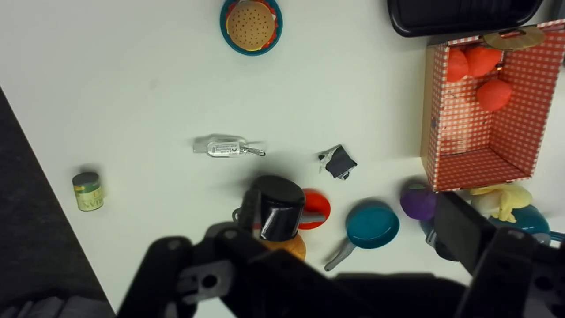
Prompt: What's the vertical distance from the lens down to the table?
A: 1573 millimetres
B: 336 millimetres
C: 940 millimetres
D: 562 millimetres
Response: D

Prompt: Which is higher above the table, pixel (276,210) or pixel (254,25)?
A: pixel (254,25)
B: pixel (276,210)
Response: B

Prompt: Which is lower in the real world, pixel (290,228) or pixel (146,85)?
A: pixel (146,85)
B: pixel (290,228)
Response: A

